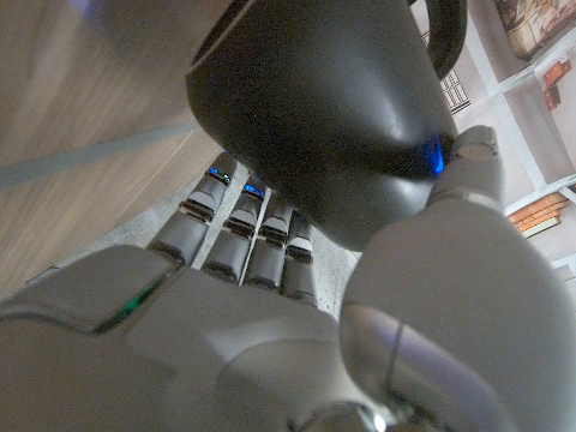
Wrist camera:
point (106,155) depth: 7 inches
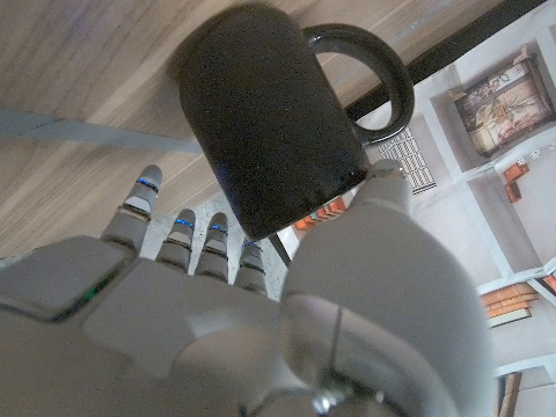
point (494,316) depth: 21 inches
